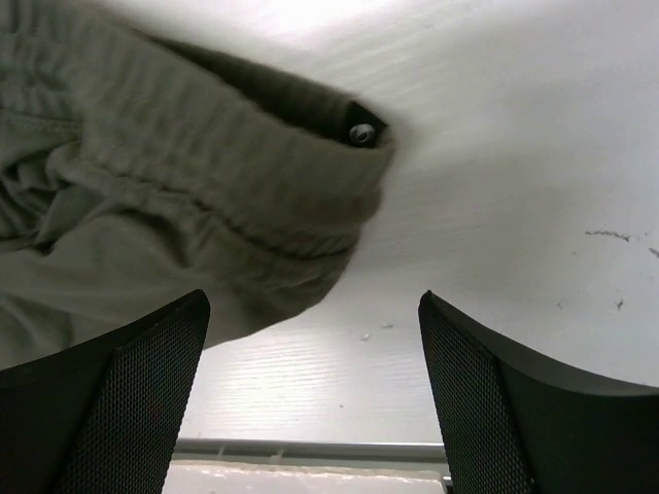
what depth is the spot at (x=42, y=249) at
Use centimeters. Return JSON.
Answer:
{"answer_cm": 17.5}
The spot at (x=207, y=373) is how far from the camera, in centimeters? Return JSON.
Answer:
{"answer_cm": 26.6}
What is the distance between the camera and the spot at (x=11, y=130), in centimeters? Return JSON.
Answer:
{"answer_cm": 15.8}
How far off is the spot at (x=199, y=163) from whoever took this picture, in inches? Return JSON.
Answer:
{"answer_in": 5.0}
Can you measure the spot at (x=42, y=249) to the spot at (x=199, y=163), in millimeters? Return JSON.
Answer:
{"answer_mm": 100}
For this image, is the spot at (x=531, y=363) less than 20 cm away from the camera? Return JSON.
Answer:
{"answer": true}
